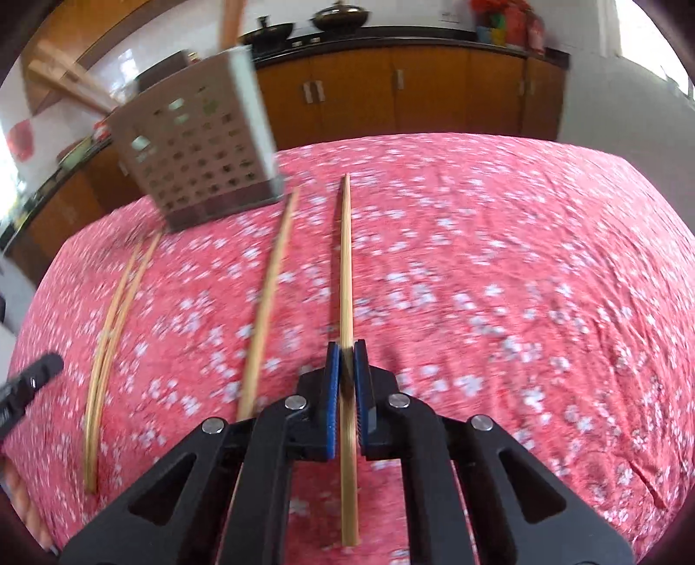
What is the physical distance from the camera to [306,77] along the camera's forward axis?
3.050 ft

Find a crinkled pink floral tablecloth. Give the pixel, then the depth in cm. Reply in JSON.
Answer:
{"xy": [521, 283], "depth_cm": 13.9}

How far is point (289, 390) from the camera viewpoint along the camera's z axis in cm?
12.0

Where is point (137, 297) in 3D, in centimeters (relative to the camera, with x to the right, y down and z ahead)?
(-17.9, 1.3, 17.8)

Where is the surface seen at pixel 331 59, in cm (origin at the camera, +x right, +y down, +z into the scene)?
(-7.0, -97.8, 87.4)

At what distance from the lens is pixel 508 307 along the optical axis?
131mm

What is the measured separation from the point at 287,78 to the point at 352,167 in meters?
1.075

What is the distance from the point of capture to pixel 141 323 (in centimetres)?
16.0

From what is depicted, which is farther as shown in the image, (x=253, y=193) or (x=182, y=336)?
(x=253, y=193)

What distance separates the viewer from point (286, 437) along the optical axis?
2.53 inches

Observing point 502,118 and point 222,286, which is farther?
point 502,118

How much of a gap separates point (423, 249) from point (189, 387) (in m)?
0.166

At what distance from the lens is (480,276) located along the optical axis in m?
0.147

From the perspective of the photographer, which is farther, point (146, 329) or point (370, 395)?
point (146, 329)

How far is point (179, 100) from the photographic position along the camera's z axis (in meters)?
0.133

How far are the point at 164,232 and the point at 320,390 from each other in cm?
25.3

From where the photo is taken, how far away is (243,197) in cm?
21.7

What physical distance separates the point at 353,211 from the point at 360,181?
4.5 centimetres
